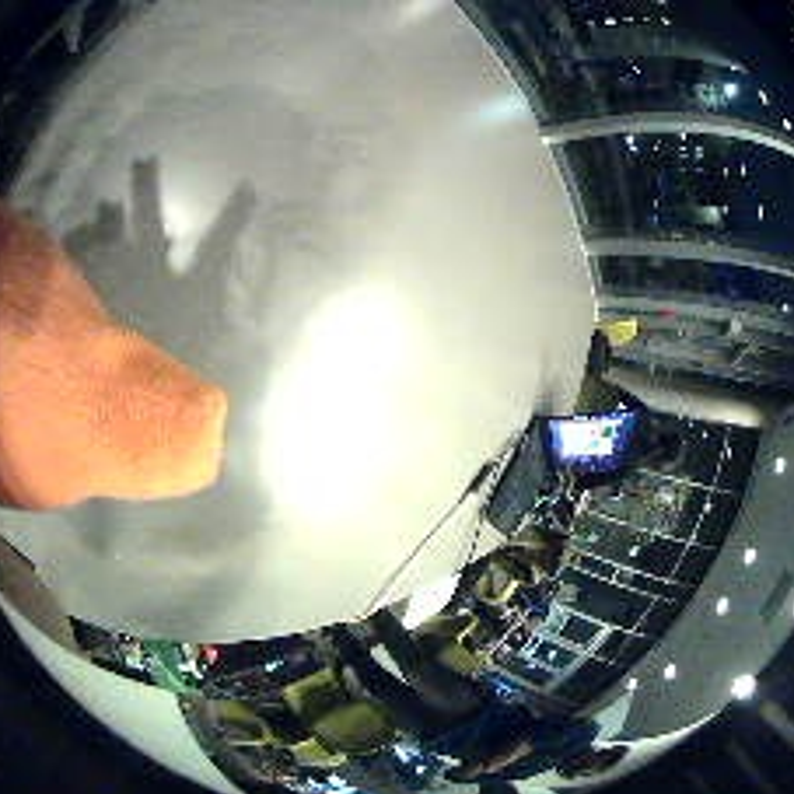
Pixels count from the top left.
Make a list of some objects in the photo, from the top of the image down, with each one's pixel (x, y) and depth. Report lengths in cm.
yellow object: [620, 330], 170.4 cm
computer monitor: [596, 442], 52.9 cm
computer monitor: [529, 470], 57.9 cm
yellow-green chair: [536, 554], 111.6 cm

